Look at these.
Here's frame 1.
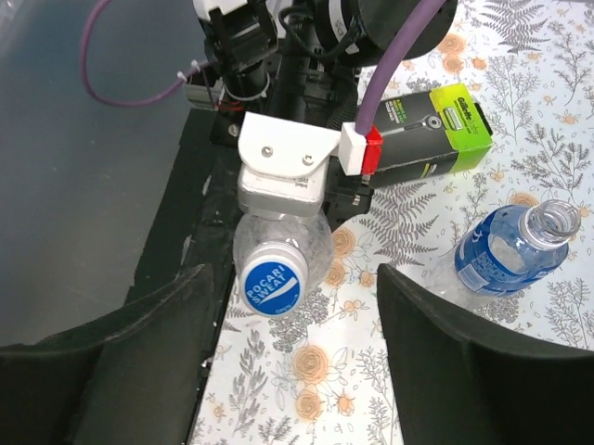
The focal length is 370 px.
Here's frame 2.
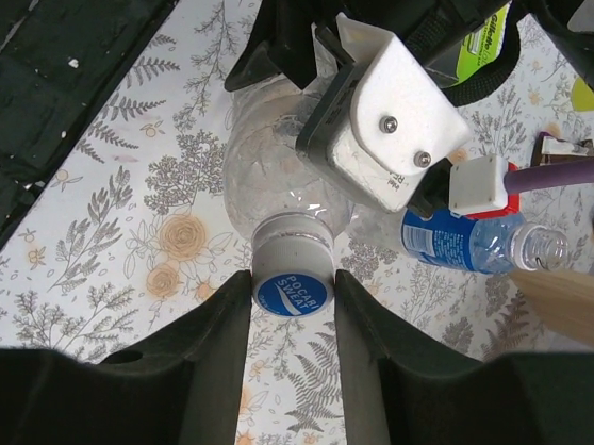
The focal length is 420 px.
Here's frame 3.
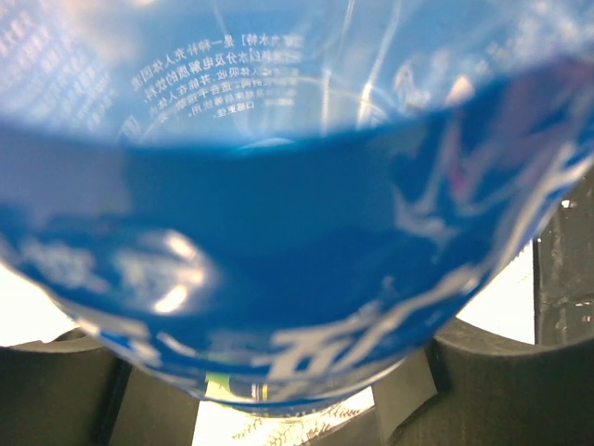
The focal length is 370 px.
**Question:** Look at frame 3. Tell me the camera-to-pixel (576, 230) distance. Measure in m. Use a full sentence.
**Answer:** In camera coordinates, pixel (576, 230) has a depth of 0.277 m.

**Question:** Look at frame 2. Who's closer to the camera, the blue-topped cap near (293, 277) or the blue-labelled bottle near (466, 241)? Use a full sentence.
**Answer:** Comparing the blue-topped cap near (293, 277) and the blue-labelled bottle near (466, 241), the smaller distance from the camera belongs to the blue-topped cap.

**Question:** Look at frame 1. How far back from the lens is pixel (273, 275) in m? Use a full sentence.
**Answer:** Pixel (273, 275) lies at roughly 0.158 m from the camera.

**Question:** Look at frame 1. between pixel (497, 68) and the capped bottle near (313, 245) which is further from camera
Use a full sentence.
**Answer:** Between pixel (497, 68) and the capped bottle near (313, 245), the one lying at greater depth is pixel (497, 68).

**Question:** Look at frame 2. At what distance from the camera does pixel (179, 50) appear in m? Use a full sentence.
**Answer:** Pixel (179, 50) sits 0.333 m from the camera.

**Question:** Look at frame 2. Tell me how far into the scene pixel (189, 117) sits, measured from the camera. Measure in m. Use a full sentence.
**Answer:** Measured from the camera, pixel (189, 117) is 0.345 m away.

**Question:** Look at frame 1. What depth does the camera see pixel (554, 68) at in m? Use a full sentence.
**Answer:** The camera is separated from pixel (554, 68) by 0.528 m.

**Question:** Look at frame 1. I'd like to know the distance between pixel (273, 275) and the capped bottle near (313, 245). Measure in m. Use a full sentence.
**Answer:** The vector from pixel (273, 275) to the capped bottle near (313, 245) has a length of 0.043 m.

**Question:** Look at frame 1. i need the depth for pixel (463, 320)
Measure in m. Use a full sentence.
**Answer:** Pixel (463, 320) has a depth from the camera of 0.088 m.

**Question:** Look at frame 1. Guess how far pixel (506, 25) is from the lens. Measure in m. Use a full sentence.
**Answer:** The z-distance from the camera to pixel (506, 25) is 0.561 m.

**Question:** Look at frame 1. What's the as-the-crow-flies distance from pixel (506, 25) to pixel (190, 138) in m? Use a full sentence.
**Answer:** The Euclidean distance from pixel (506, 25) to pixel (190, 138) measures 0.514 m.

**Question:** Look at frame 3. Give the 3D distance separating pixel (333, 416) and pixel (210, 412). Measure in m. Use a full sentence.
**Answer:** Pixel (210, 412) lies at a distance from pixel (333, 416) of about 0.088 m.

